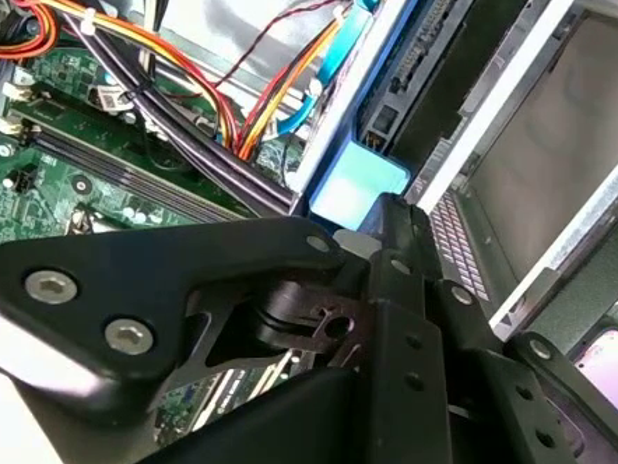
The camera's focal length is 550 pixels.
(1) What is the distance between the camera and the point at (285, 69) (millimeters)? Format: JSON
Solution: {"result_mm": 243}
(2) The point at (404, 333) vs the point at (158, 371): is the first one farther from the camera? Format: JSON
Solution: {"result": true}
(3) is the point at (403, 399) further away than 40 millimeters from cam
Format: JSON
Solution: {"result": true}
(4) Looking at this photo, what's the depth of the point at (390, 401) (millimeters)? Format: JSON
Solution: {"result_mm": 75}
